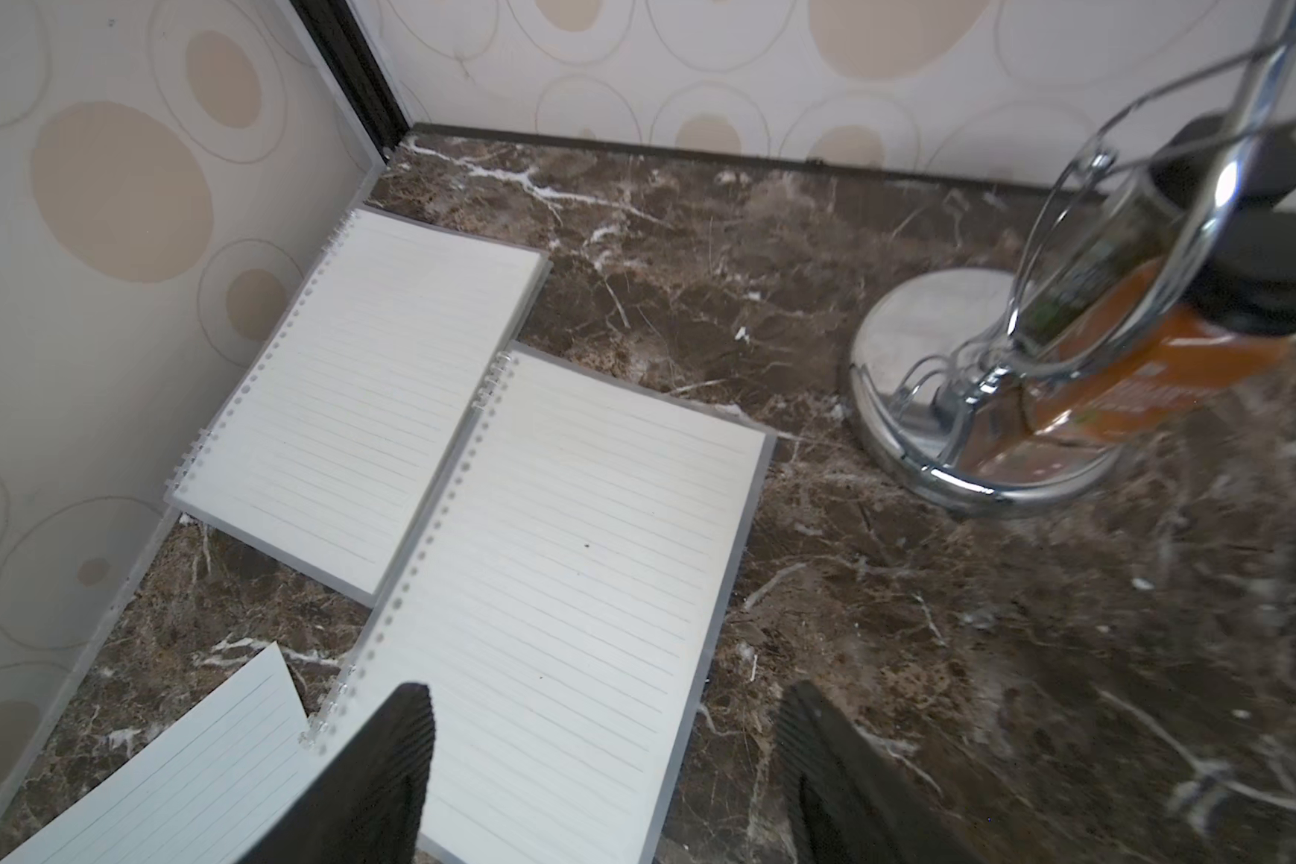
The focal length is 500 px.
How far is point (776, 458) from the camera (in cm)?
30.3
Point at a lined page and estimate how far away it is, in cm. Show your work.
Pixel: (311, 473)
Edge pixels: (269, 552), (433, 228)
Span in pixels = √((433 - 269)² + (552 - 228)²) = 363 px
Real span ≈ 25.5 cm
Depth = focal length × real span / span in pixels = 500 × 25.5 / 363 = 35.1 cm
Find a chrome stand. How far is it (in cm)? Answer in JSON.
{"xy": [943, 364], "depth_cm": 28.7}
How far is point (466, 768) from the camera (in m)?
0.255
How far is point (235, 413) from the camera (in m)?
0.366
